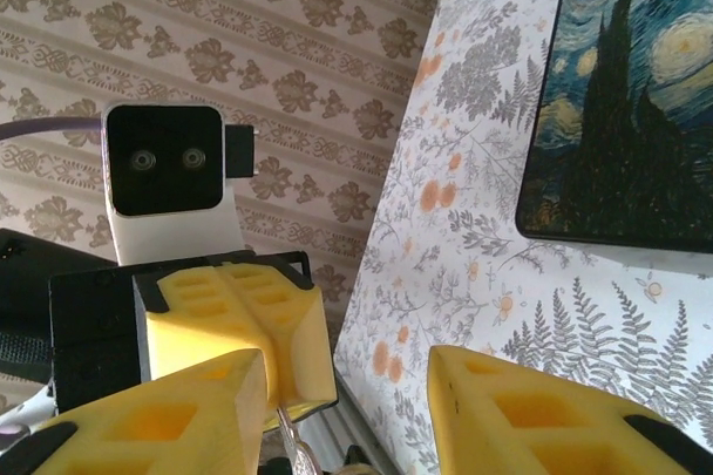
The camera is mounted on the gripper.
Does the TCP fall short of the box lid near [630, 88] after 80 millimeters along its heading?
yes
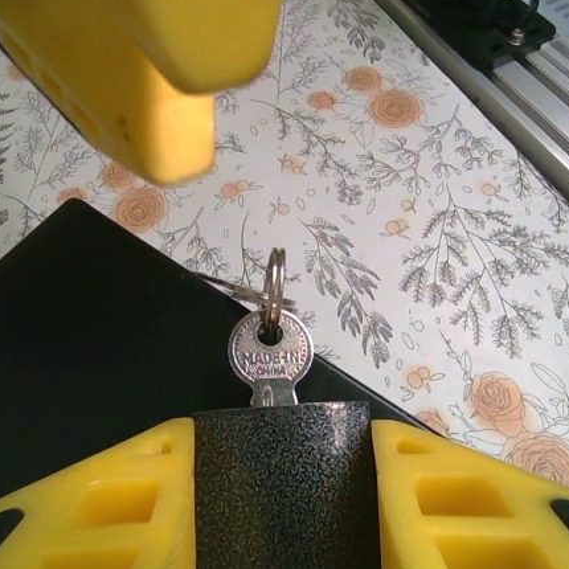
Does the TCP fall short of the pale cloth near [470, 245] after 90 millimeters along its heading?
yes
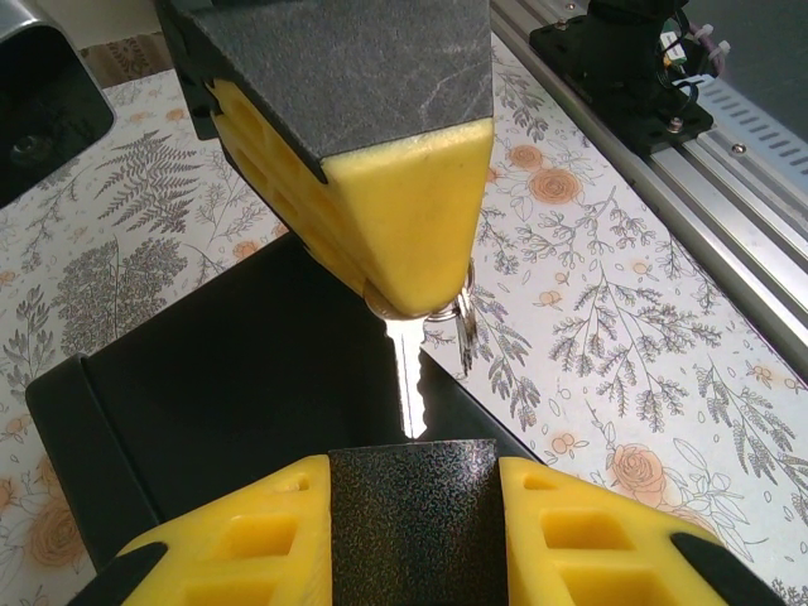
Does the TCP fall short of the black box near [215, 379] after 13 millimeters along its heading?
yes
